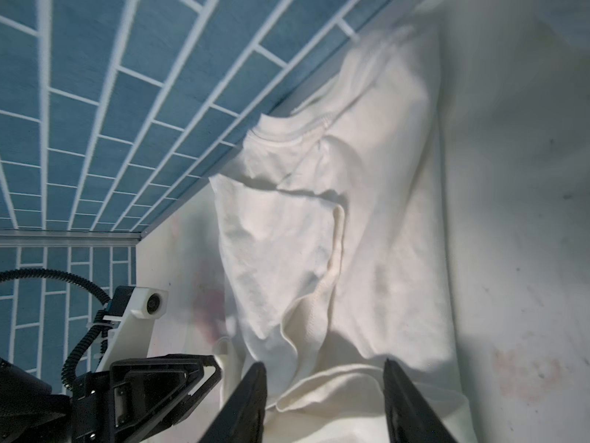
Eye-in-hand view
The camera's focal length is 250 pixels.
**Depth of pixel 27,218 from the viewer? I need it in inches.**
It's 22.5 inches away.

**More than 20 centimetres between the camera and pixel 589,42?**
No

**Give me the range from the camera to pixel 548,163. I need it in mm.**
It's about 110 millimetres away.

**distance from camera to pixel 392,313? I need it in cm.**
About 16.0 centimetres.

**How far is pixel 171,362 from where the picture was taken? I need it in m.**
It's roughly 0.236 metres from the lens.

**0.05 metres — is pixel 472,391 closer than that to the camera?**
No

